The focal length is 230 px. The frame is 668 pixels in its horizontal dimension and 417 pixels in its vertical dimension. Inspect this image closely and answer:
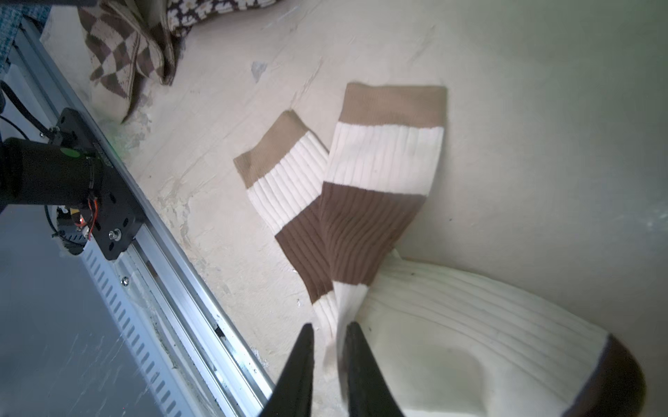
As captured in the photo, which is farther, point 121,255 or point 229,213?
point 121,255

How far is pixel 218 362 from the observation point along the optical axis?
222mm

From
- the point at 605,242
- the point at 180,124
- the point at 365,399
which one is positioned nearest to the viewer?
the point at 365,399

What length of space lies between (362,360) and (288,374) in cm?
2.3

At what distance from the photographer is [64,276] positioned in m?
0.312

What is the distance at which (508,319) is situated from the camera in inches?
5.43

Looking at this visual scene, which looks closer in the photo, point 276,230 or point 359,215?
point 359,215

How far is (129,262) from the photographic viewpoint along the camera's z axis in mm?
266

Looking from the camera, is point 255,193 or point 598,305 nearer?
point 598,305

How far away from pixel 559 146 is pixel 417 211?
0.085 m

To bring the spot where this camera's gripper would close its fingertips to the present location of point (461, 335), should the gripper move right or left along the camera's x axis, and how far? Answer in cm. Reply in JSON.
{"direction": "right", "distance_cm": 7.9}

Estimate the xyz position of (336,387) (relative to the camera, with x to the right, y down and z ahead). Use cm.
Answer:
(0.5, 13.1, 18.1)

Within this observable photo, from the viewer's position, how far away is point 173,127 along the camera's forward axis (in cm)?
24.9

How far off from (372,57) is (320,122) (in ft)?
0.192

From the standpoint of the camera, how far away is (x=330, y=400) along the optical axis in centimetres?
18.2

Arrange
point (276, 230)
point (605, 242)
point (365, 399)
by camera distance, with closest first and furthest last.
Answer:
point (365, 399)
point (605, 242)
point (276, 230)

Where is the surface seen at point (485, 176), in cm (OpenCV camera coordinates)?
(9.8, -1.8, 14.8)

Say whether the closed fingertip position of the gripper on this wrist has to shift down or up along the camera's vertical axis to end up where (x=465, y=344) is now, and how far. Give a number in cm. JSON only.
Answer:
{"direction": "down", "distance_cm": 2.7}

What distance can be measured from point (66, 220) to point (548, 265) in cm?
47.3

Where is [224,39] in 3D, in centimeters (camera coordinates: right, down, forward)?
(-10.2, -15.0, 22.6)

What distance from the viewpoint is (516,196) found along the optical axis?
142 mm

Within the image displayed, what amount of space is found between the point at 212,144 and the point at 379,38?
0.562ft

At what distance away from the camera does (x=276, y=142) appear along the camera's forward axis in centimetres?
20.1

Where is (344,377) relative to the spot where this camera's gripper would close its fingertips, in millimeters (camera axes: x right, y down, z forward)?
(6, 20, 9)

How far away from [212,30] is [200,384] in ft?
1.063

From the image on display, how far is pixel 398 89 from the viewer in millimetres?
167

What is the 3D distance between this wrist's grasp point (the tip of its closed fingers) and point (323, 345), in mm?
103
